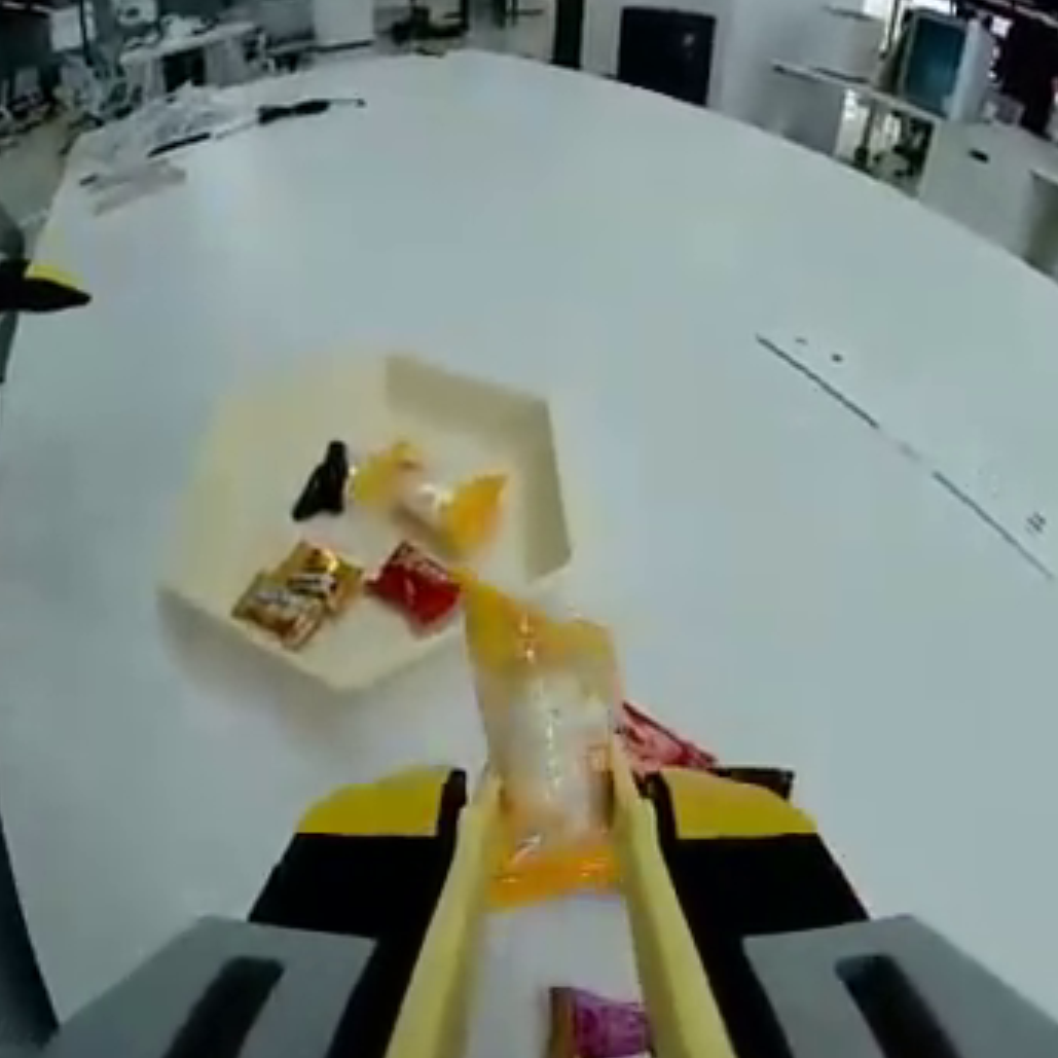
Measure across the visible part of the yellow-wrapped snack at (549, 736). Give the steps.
True span ≈ 2.3 cm
Opposite edges: (489, 743), (609, 731)
Apparent span = sqrt((609 - 489)^2 + (743 - 731)^2) = 121 px
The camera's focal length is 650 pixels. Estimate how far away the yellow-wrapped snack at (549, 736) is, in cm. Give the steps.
Depth = focal length * true span / apparent span = 650 * 2.3 / 121 = 12.4 cm
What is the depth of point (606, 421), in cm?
40.7
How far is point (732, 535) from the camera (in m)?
0.35
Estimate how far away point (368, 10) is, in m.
4.63
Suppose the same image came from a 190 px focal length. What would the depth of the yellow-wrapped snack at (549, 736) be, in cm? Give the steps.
Depth = focal length * true span / apparent span = 190 * 2.3 / 121 = 3.6 cm
